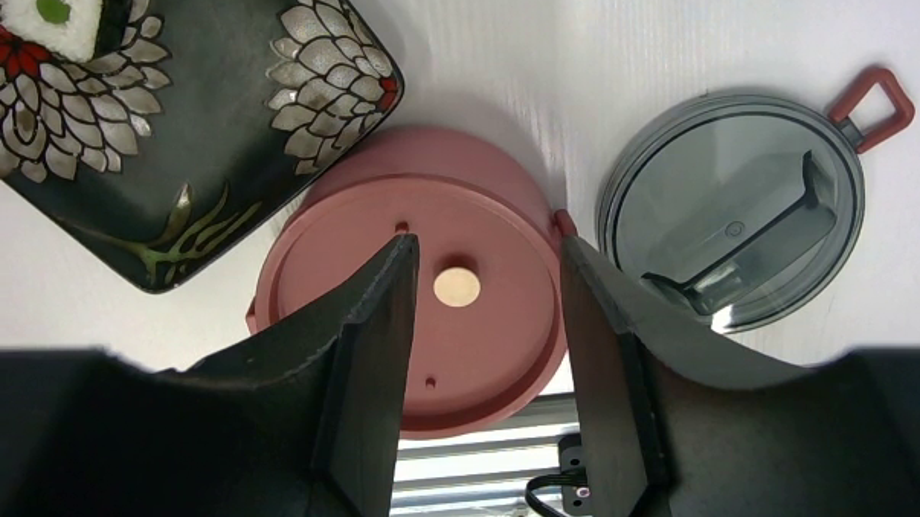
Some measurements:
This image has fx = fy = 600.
how far ahead along the gripper direction is the grey lid seen at 734,203
[m] about 0.111m
How far from the tips of my gripper is the black flower-patterned plate seen at 246,78, in m? about 0.196m
Say whether the arm needs to shift left or right to align with the grey lid seen at 734,203. right
